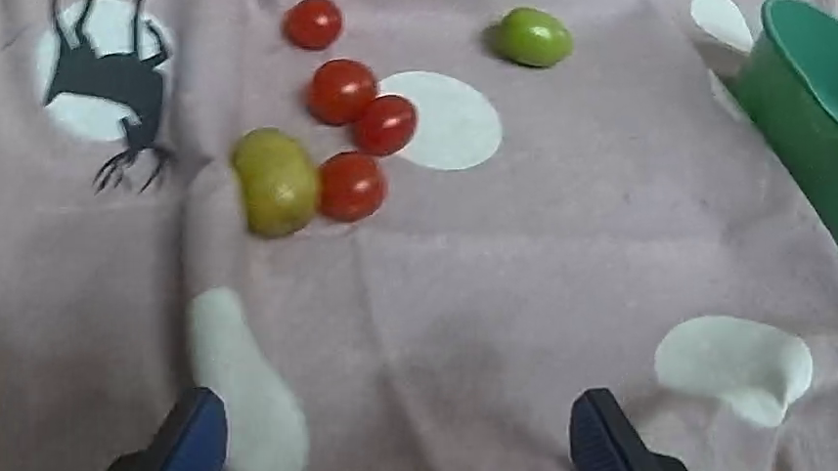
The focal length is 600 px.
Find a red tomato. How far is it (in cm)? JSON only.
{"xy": [352, 176], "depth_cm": 23.3}
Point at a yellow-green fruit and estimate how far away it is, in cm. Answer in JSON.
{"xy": [276, 172], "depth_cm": 21.4}
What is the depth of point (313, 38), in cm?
29.9
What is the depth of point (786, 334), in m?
0.217
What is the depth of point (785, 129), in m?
0.273
